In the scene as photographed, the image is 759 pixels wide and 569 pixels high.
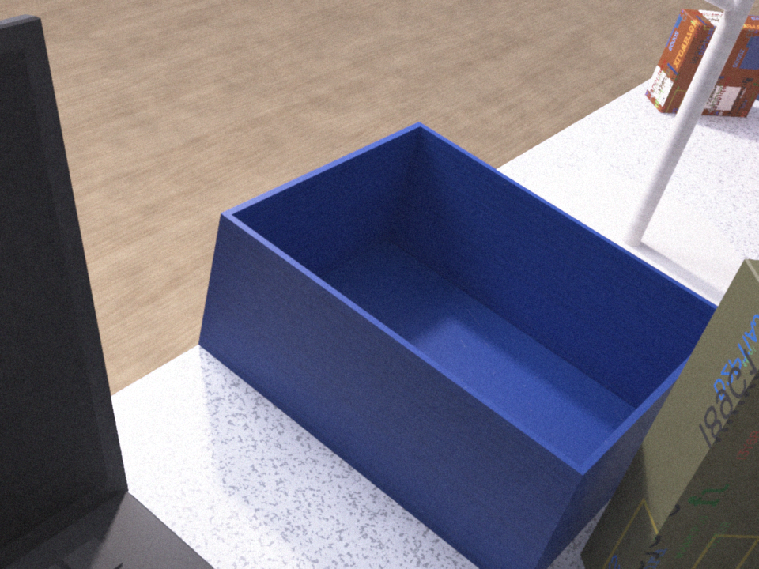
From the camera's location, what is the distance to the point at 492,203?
1.906ft

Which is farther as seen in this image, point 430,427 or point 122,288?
point 122,288

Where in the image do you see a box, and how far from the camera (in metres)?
(688, 57), 0.829 metres

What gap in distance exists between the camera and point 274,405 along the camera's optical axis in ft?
1.704

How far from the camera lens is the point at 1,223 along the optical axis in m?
0.370

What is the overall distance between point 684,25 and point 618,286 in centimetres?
35.7

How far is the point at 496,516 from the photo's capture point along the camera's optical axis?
0.453 meters

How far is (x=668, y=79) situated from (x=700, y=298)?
0.368 meters

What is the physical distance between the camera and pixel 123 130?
1951 millimetres

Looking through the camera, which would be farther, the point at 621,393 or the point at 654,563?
the point at 621,393

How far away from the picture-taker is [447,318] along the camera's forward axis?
0.595 meters

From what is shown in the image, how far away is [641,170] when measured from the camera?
0.780m

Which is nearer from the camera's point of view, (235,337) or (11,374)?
(11,374)

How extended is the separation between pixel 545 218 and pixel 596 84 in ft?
6.794

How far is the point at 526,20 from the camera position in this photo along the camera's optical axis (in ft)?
8.981

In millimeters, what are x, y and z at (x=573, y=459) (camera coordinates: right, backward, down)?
(95, -534, 85)

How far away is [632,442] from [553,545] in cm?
5.7

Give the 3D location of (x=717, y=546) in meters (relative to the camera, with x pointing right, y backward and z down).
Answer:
(0.136, -0.439, 0.105)
